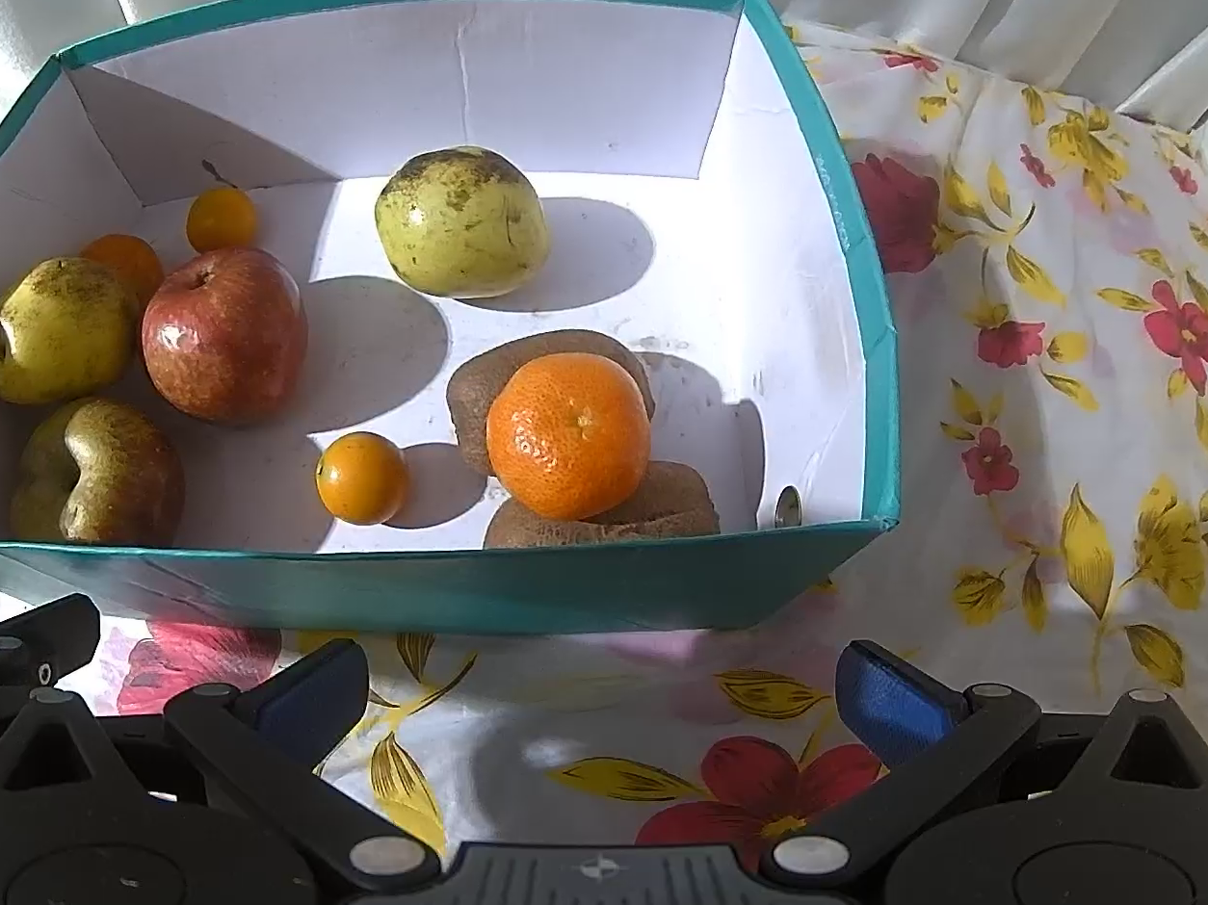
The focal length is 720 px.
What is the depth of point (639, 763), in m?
0.21
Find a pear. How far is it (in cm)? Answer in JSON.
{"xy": [57, 339], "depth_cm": 18.2}
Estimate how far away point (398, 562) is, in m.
0.13
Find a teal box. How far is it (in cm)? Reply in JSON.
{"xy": [662, 114], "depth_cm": 26.9}
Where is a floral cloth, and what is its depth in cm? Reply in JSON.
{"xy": [1132, 491], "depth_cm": 26.3}
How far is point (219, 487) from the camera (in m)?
0.24
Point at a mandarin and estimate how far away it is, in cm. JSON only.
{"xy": [570, 418], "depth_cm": 18.4}
